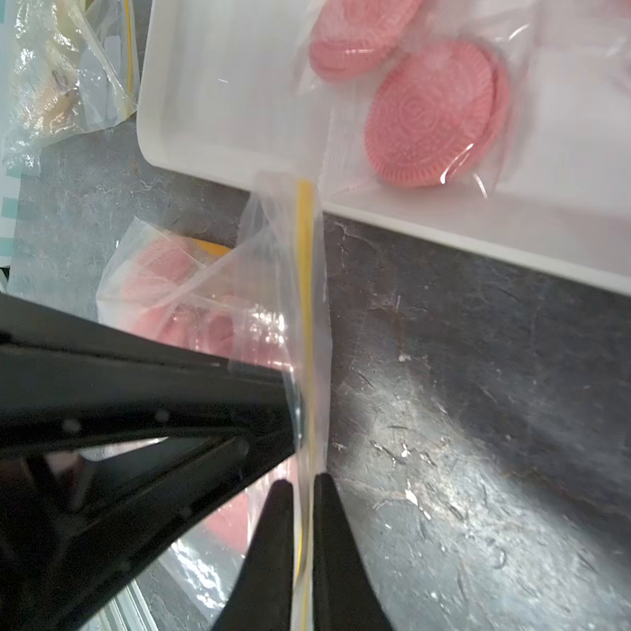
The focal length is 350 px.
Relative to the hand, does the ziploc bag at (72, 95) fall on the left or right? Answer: It's left for the ziploc bag at (72, 95).
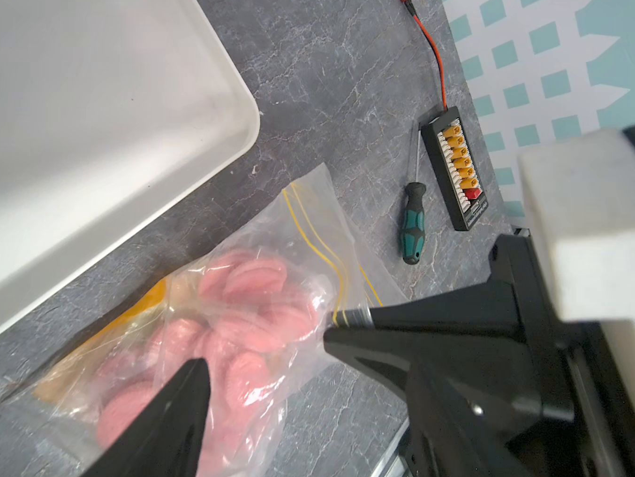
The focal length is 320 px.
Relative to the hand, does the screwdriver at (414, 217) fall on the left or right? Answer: It's right for the screwdriver at (414, 217).
